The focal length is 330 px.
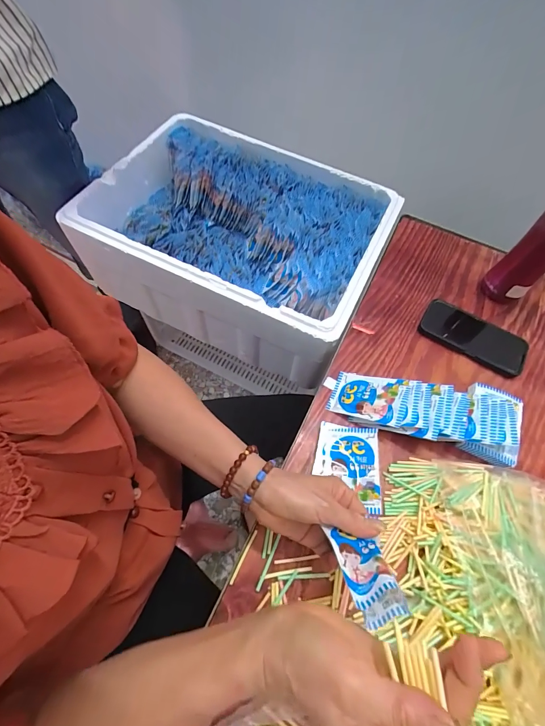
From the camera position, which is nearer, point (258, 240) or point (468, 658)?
point (468, 658)

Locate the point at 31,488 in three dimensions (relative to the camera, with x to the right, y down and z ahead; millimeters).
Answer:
(-153, 80, 207)

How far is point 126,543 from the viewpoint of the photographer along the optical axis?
37.4 cm

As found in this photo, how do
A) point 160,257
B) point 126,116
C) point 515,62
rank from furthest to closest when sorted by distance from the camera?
1. point 126,116
2. point 160,257
3. point 515,62

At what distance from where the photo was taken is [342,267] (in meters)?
0.629

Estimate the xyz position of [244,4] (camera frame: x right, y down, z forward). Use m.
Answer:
(-0.028, -0.365, 0.335)

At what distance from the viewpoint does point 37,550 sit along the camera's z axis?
0.202 metres

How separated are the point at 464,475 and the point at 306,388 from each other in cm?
35.1

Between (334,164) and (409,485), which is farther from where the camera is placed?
(334,164)

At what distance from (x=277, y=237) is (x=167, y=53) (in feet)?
1.482

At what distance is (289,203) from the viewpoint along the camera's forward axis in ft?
2.352

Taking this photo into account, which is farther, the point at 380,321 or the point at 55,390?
the point at 380,321

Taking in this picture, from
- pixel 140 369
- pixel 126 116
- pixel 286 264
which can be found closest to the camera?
pixel 140 369

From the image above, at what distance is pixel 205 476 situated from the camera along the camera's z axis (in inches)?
13.88

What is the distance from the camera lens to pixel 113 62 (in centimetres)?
82.4

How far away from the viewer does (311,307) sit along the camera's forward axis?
0.600m

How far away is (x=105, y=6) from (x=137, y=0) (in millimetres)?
147

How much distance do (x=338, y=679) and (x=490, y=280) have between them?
0.623m

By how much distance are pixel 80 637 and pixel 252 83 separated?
29.29 inches

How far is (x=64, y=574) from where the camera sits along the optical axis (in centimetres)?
21.4

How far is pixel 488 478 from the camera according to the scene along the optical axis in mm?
416

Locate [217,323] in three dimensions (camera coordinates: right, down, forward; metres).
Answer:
(-0.110, -0.078, 0.652)

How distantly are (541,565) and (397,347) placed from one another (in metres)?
0.319
